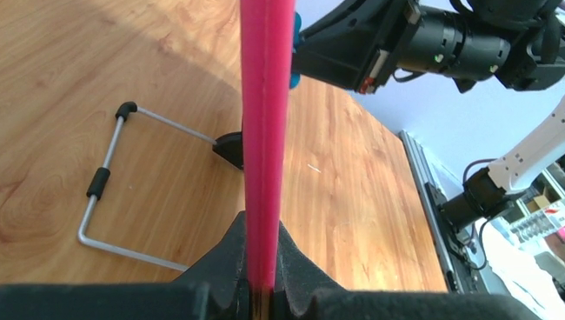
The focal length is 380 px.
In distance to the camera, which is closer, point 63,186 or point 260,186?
point 260,186

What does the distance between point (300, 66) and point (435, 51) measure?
4.74 inches

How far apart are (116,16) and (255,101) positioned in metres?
0.451

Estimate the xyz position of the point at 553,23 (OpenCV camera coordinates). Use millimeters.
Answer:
(241, -122, 349)

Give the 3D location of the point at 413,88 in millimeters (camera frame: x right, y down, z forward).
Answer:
(330, -181, 975)

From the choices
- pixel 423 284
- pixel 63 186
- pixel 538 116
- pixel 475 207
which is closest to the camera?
pixel 63 186

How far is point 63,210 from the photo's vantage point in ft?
0.820

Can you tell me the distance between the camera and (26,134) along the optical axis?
0.264m

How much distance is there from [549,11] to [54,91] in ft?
1.411

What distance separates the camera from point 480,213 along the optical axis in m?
0.745

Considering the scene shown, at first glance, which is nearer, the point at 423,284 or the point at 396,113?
the point at 423,284

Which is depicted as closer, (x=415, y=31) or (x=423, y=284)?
(x=415, y=31)

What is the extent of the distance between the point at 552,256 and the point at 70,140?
402.3 centimetres

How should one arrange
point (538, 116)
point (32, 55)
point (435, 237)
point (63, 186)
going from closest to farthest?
point (63, 186)
point (32, 55)
point (435, 237)
point (538, 116)

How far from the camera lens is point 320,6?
0.864 meters

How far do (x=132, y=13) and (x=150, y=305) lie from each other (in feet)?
1.662

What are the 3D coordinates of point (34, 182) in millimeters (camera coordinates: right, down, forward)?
(-171, 15, 247)

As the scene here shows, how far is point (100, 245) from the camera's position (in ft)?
0.823

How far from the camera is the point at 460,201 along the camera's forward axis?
0.773 metres

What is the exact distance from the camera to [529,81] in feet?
1.221

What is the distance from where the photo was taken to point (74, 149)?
0.285 meters

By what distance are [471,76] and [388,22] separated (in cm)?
11.1

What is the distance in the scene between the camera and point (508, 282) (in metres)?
0.814
